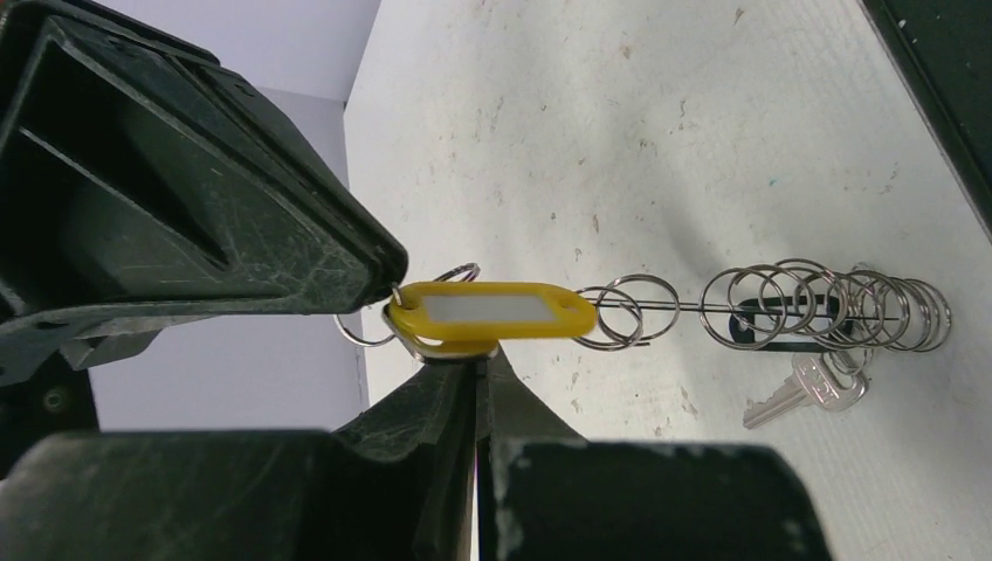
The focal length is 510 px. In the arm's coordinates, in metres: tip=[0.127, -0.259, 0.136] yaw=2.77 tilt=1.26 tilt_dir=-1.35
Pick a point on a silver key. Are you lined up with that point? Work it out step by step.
Silver key: at (814, 386)
Where the gripper would land if lowered vertically: (750, 331)
Offset right in the picture: about 0.025 m
Offset up in the picture: about -0.019 m
Picture right, in the arm's axes = (cos(yaw), sin(yaw)) = (cos(2.77), sin(2.77)) = (-0.932, 0.363)
Picture up, in the arm's axes = (-sin(yaw), cos(yaw)) = (-0.363, -0.932)
Move = offset right * picture right + offset up * picture up = 0.025 * (-0.932, 0.363) + (-0.019) * (-0.363, -0.932) = (-0.016, 0.027) m
New position = tip + move = (0.127, -0.259) + (-0.016, 0.027) = (0.111, -0.232) m
Distance to move = sqrt((-0.016)^2 + 0.027^2) = 0.031 m
Lined up (within 0.02 m)? 0.031 >= 0.02, so no
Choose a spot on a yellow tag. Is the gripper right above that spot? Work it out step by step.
Yellow tag: at (449, 310)
Where the gripper would land if lowered vertically: (750, 331)
Offset right in the picture: about 0.032 m (as if seen from straight overhead; perspective puts the point's pixel left of the landing spot)
Offset up in the picture: about 0.010 m
Picture right, in the arm's axes = (cos(yaw), sin(yaw)) = (cos(2.77), sin(2.77)) = (-0.932, 0.363)
Picture up, in the arm's axes = (-sin(yaw), cos(yaw)) = (-0.363, -0.932)
Move = offset right * picture right + offset up * picture up = 0.032 * (-0.932, 0.363) + 0.010 * (-0.363, -0.932) = (-0.033, 0.002) m
New position = tip + move = (0.127, -0.259) + (-0.033, 0.002) = (0.094, -0.257) m
Distance to move = sqrt((-0.033)^2 + 0.002^2) = 0.033 m
Lined up (within 0.02 m)? 0.033 >= 0.02, so no
